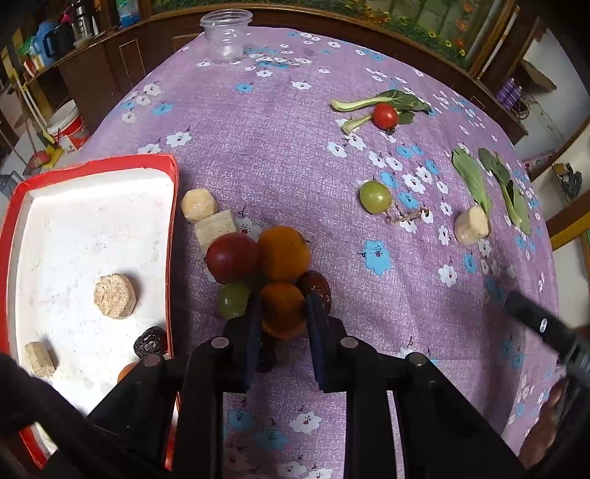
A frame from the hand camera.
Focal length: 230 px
Q1. If I'm looking through this camera, how far away is point (322, 154)?
A1. about 20.4 cm

Q2. If I'm looking through this camera, how far away is point (260, 401)?
A2. about 12.2 cm

Q3. If I'm looking through this camera, how far away is point (262, 61)?
A3. about 27.2 cm

